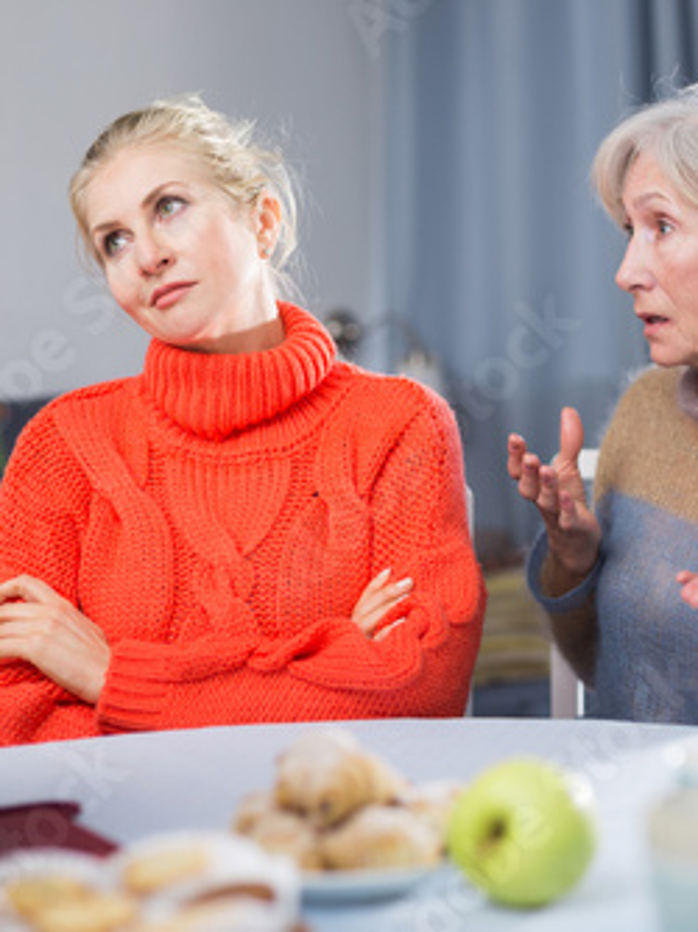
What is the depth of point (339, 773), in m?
0.72
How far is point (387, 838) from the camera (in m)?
0.69
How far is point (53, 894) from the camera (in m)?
0.59
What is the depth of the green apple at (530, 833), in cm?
67.8
